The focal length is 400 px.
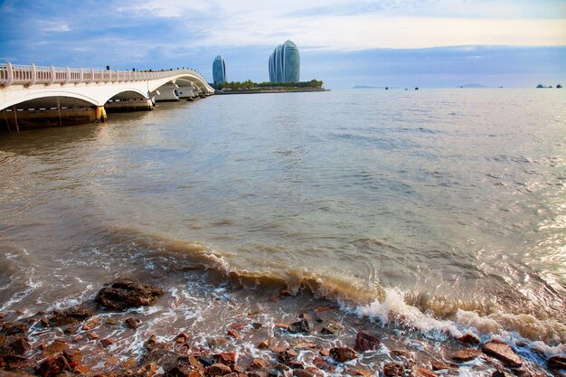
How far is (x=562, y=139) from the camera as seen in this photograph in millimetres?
27891

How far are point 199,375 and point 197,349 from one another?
72cm

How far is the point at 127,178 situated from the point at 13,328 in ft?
37.4

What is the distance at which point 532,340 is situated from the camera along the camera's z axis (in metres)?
5.96

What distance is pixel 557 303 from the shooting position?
23.0 feet

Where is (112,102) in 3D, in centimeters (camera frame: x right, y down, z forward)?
(-2563, -1292, 5966)

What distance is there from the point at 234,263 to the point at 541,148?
76.2 ft

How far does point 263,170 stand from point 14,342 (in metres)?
13.4

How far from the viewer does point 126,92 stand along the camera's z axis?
57.7 metres

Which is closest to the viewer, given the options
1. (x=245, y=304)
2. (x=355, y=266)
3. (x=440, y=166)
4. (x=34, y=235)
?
(x=245, y=304)

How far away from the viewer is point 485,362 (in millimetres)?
5414

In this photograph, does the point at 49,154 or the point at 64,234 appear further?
the point at 49,154

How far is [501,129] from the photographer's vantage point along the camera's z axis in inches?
1315

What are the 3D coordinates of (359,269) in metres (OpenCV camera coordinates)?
(1.59, 1.69, 8.25)

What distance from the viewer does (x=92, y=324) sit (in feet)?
21.0

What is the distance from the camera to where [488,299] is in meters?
7.16

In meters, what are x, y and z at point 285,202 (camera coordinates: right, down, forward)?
(0.07, 0.45, 13.12)

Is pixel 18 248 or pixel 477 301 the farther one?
pixel 18 248

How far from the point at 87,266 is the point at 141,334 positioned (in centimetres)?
315

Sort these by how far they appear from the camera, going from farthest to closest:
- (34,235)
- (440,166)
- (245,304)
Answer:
1. (440,166)
2. (34,235)
3. (245,304)

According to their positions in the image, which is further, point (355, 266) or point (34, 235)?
point (34, 235)

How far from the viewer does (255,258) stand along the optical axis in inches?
346

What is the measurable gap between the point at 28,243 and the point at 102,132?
2760cm
